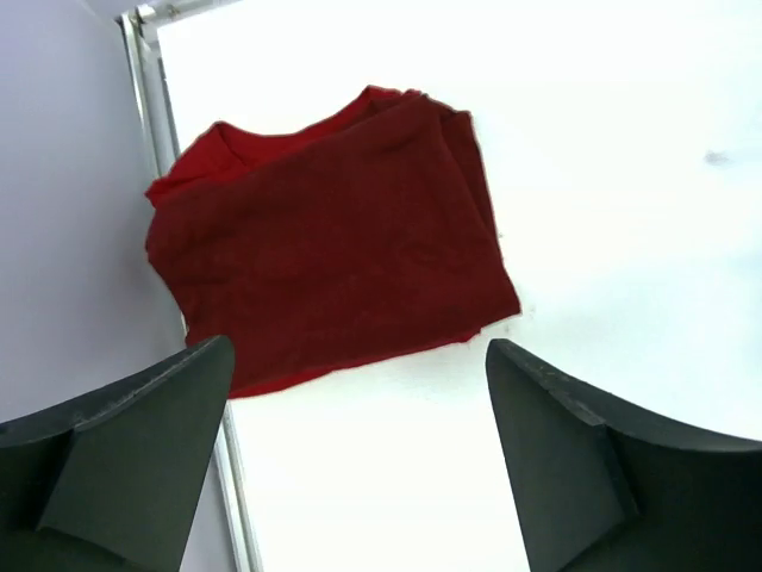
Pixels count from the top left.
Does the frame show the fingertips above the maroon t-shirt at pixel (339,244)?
No.
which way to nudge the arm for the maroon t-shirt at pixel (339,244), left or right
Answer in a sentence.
Horizontally, the maroon t-shirt at pixel (339,244) is offset from the gripper to the left.
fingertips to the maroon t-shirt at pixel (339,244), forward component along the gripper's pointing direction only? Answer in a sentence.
The along-axis distance from the fingertips to the maroon t-shirt at pixel (339,244) works out to 22 cm.
